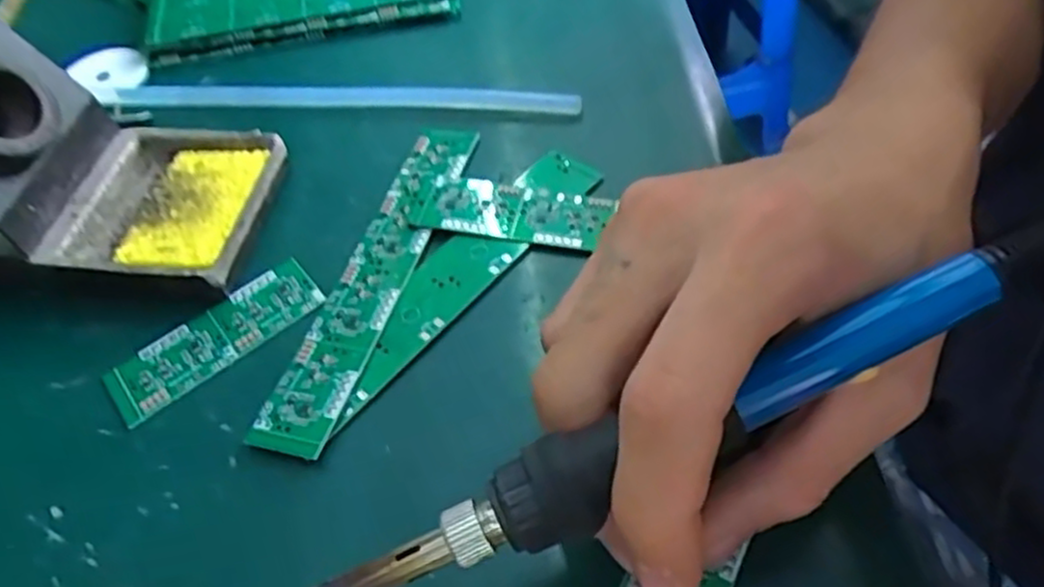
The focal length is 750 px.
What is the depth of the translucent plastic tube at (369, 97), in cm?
31.6
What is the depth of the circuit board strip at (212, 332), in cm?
25.1
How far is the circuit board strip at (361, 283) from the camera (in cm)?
26.2
